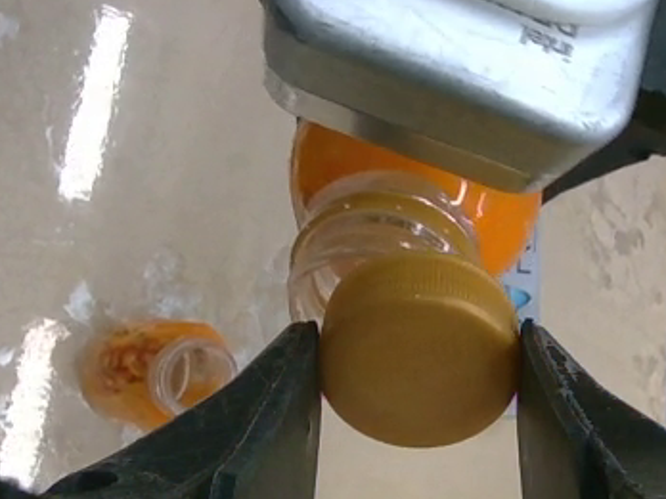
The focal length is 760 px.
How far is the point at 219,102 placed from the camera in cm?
50.7

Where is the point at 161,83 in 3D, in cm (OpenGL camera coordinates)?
(-10.6, 10.5, -48.9)

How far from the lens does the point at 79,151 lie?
1.510ft

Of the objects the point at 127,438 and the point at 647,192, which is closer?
the point at 127,438

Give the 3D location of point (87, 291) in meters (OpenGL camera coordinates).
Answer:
(-0.140, -0.024, -0.454)

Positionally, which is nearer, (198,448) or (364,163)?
(198,448)

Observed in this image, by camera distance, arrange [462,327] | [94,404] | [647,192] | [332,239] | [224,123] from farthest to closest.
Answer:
1. [647,192]
2. [224,123]
3. [94,404]
4. [332,239]
5. [462,327]

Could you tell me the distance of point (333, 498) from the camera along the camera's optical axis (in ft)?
1.708

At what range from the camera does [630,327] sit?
0.698m

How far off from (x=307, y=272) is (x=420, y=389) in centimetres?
3.6

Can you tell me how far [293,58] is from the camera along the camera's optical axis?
8.5 cm

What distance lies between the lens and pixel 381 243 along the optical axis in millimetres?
149

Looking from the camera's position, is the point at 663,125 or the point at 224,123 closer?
the point at 663,125

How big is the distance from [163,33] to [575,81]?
45.2 centimetres

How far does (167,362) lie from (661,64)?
0.314m

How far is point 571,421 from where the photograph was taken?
3.60 inches

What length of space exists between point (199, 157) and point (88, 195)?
7.3 centimetres

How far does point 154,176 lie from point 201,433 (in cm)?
40.4

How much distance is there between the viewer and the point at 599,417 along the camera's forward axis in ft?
0.304

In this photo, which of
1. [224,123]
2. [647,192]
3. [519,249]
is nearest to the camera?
[519,249]

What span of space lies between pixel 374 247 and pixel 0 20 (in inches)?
14.84

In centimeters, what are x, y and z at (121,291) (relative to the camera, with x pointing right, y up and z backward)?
(-12.4, -2.5, -46.4)

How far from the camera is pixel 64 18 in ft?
1.519
